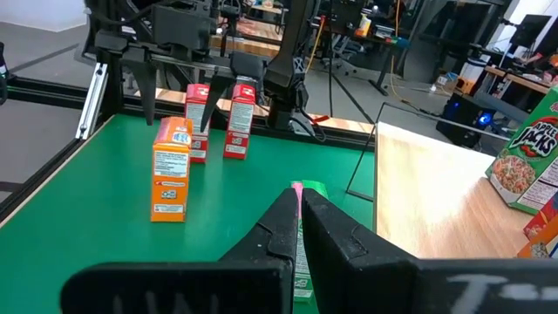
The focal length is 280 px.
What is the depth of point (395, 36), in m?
4.059
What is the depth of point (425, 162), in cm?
36.5
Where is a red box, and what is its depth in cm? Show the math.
Position in the image: (241, 113)
Edge pixels: (228, 119), (251, 123)
Apparent size = sqrt((251 - 228)^2 + (123 - 119)^2) = 23 px
Actual size ≈ 4.1 cm
Depth = focal length * actual size / apparent size = 280 * 4.1 / 23 = 49.9 cm
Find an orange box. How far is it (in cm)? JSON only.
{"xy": [173, 140], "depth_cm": 32.5}
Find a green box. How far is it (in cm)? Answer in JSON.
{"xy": [521, 173], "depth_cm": 30.6}
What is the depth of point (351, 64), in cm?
455.5
